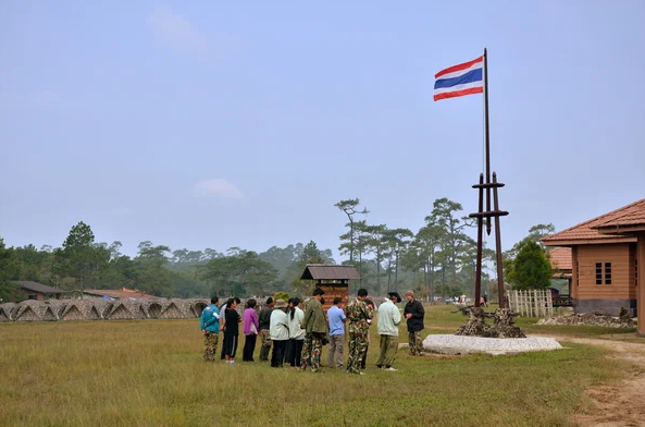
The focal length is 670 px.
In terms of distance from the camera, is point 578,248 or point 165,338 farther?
point 578,248

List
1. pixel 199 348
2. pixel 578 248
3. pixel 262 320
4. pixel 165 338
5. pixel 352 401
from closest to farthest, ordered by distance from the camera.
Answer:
pixel 352 401, pixel 262 320, pixel 199 348, pixel 165 338, pixel 578 248

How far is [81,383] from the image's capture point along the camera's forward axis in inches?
501

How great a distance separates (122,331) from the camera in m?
29.0

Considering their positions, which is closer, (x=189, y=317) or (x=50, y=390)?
(x=50, y=390)

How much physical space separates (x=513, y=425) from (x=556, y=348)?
1034 centimetres

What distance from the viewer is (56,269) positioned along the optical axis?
77.3 metres

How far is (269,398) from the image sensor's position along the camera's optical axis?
35.7 feet

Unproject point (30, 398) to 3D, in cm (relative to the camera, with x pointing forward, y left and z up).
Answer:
(1167, 507, -320)

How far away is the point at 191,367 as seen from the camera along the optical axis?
14619 millimetres

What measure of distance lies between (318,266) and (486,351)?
601 inches

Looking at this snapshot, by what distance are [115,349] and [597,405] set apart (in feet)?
46.3

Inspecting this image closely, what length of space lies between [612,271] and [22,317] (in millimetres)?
36386

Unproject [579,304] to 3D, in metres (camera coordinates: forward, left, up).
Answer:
(32.41, -12.42, -4.39)

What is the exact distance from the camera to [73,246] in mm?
76635

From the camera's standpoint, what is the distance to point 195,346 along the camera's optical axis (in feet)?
68.2

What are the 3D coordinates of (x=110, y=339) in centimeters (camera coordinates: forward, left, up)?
(2385, 754, -446)

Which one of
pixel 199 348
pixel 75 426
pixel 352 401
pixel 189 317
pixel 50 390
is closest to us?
pixel 75 426

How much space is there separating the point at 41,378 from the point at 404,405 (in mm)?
8274

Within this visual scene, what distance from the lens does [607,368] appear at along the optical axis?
13.6m

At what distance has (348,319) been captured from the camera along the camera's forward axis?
14.5 meters

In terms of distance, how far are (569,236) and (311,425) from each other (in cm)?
2596

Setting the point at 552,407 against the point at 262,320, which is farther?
the point at 262,320
